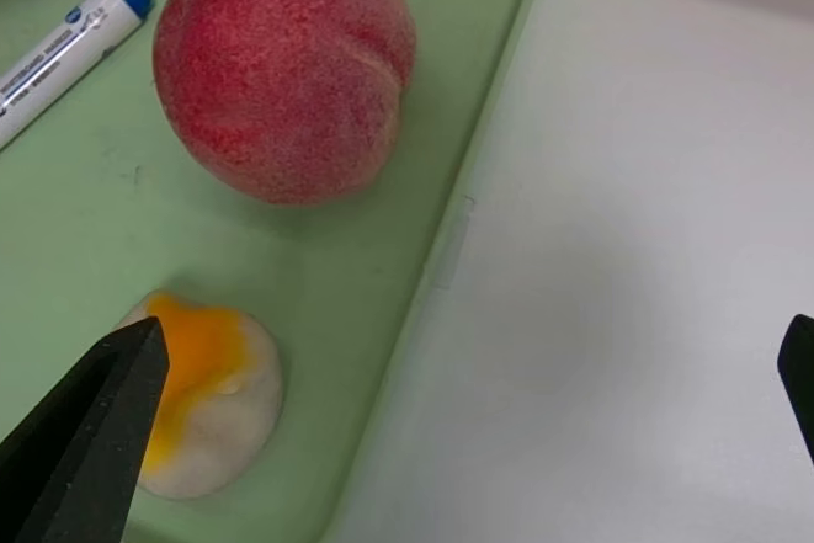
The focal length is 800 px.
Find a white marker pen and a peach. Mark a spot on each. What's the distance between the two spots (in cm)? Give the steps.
White marker pen: at (102, 22), depth ≈ 26.2 cm
Peach: at (282, 35), depth ≈ 19.0 cm
Offset across the image ≈ 7.9 cm
Depth offset = 26.2 - 19.0 = 7.2 cm
Distance = √(offset across the image² + depth offset²) = √(7.9² + 7.2²) = 10.7 cm
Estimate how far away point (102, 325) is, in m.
0.265
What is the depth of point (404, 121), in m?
0.259
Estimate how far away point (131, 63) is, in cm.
27.4
